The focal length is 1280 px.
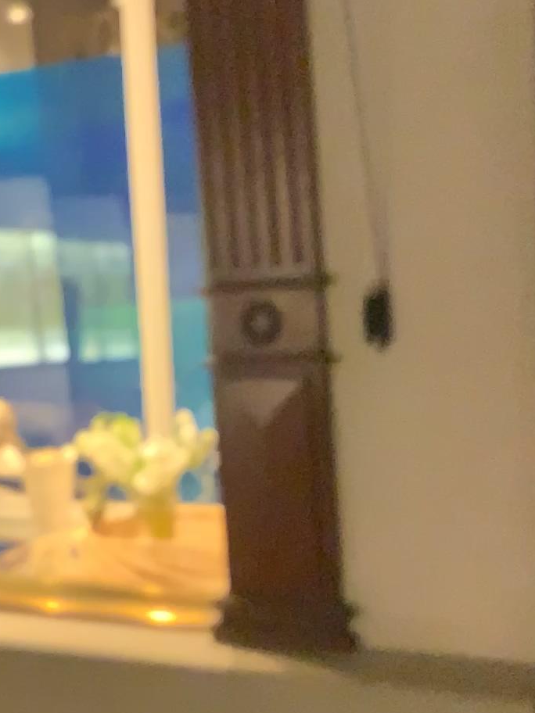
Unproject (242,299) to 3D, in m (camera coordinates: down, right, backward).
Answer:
(-0.11, -0.05, -2.54)

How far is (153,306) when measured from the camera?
3636mm

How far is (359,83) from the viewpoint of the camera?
241cm

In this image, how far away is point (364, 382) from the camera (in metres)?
2.47

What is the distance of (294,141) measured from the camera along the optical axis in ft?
8.11

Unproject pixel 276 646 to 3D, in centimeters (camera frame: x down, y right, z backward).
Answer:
(58, 2, -256)

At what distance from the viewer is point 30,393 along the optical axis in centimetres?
389

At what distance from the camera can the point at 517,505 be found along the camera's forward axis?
2348mm

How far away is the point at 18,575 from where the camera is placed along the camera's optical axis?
315cm

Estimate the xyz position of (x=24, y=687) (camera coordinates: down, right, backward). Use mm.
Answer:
(714, -523, -2712)

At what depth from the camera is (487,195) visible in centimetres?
231

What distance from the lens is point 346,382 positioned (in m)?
2.49
